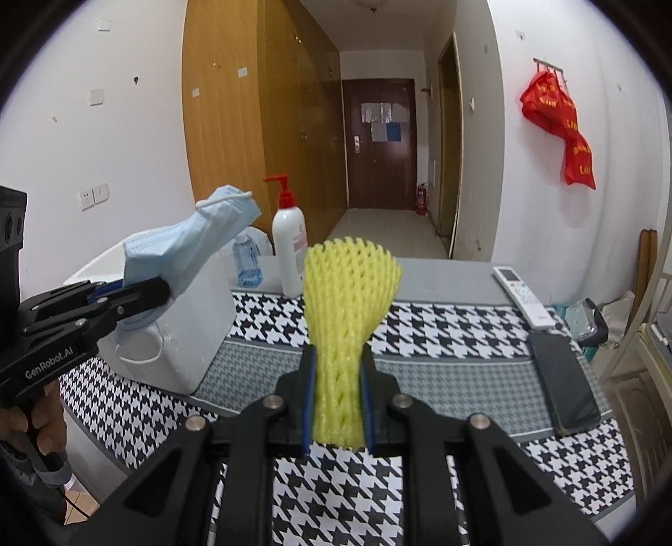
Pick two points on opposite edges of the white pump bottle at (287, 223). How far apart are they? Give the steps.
Physical size: about 19.7 cm
Opposite edges: (281, 174), (297, 296)
Apparent size = sqrt((297 - 281)^2 + (296 - 174)^2) = 123 px
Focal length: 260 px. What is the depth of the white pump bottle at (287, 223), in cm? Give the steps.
Depth = focal length * physical size / apparent size = 260 * 19.7 / 123 = 41.6 cm
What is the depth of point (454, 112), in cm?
193.1
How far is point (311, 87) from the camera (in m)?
1.810
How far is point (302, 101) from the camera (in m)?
1.694
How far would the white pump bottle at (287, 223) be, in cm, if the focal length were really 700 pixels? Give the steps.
Depth = focal length * physical size / apparent size = 700 * 19.7 / 123 = 112.1 cm
